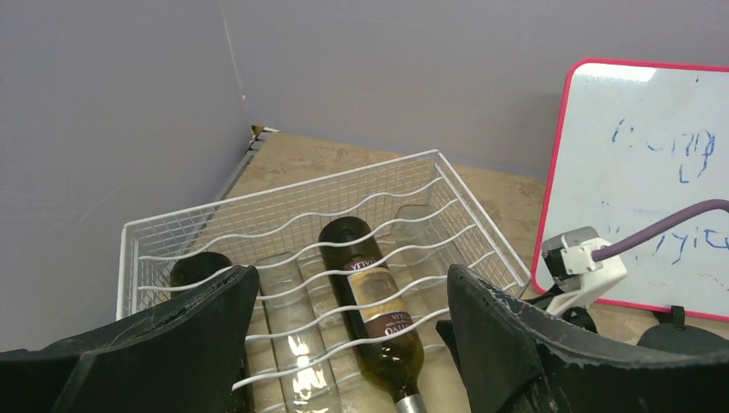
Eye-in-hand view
Q1. Side offset from my fingertips to the bottle @ x=388, y=359 (centimeters)?
A1. right 2.6 cm

Q2. Where is the brown label @ x=386, y=318 left-right relative to the gripper fingers, and how far (centimeters)?
A2. right 2.5 cm

Q3. Distance of the brown label @ x=386, y=318 from the lens (centimeters)?
A3. about 39.4 cm

